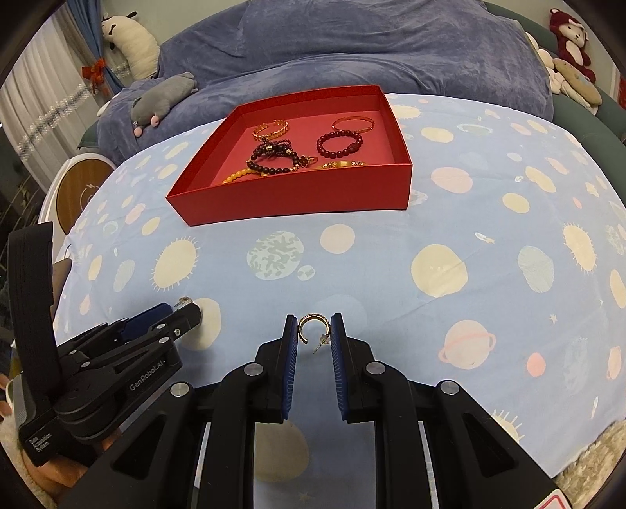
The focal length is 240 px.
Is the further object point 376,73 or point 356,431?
point 376,73

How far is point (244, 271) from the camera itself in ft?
0.675

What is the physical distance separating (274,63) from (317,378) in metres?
1.355

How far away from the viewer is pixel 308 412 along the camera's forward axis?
134mm

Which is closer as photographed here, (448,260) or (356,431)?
(356,431)

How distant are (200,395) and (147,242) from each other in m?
0.276

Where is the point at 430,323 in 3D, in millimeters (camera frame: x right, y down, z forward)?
(80, 41, 150)

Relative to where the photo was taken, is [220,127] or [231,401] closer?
[231,401]

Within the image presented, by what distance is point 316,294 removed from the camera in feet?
0.593

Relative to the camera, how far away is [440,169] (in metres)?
0.230

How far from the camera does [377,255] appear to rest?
7.41 inches

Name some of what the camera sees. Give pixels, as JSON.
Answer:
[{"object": "gold hoop earring", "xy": [311, 322]}]

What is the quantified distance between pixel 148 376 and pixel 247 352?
8.2cm

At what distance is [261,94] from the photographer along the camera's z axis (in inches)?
28.99

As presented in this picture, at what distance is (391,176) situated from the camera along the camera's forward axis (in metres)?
0.177

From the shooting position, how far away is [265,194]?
20.8 cm

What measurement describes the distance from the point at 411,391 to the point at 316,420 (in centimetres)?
9.3

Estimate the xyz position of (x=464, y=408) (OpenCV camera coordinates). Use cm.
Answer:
(4.6, 4.5, 5.4)
